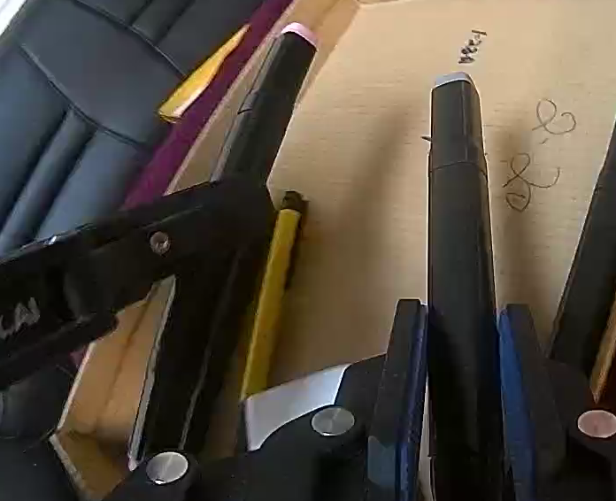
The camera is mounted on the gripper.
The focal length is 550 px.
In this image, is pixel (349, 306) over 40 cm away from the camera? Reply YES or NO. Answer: NO
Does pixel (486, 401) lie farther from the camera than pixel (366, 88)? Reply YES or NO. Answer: NO
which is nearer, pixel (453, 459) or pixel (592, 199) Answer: pixel (453, 459)
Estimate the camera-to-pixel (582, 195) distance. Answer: about 16.4 cm
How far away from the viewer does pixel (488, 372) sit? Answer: about 11.2 cm
